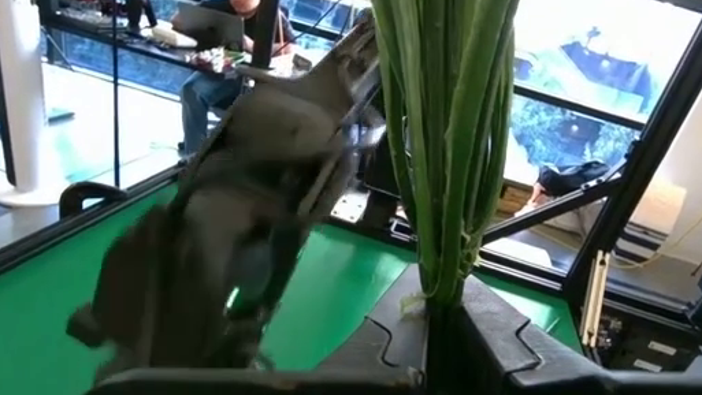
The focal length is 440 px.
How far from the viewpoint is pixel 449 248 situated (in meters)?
0.087

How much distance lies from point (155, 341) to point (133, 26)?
2.517m

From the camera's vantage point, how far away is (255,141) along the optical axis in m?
0.254

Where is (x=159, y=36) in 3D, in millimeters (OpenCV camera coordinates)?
(-902, -764, 2206)

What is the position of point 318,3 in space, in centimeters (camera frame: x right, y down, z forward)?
(-21.7, -132.5, 309.9)

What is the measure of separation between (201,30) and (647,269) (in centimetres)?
318.4

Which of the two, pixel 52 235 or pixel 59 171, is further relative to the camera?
pixel 59 171

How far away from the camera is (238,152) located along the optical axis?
0.252 meters

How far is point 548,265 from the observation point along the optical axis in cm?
81.0

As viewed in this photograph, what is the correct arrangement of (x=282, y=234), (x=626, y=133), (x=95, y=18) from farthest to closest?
(x=626, y=133)
(x=95, y=18)
(x=282, y=234)

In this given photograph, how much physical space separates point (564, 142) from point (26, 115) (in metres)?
3.442

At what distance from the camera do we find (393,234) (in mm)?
772

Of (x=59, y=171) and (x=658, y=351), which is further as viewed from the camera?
(x=59, y=171)

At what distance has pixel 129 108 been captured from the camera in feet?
10.799

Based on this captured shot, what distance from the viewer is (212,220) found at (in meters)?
0.207

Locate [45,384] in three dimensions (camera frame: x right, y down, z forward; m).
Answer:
(-0.273, 0.169, 0.414)

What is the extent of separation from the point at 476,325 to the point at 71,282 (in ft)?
1.907

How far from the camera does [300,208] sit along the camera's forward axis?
0.820 feet

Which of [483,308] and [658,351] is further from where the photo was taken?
[658,351]

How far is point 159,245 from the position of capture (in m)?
0.199

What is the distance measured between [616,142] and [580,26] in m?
0.954

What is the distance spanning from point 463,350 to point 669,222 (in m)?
3.538

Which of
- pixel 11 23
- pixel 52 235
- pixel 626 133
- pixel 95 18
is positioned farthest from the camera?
pixel 626 133
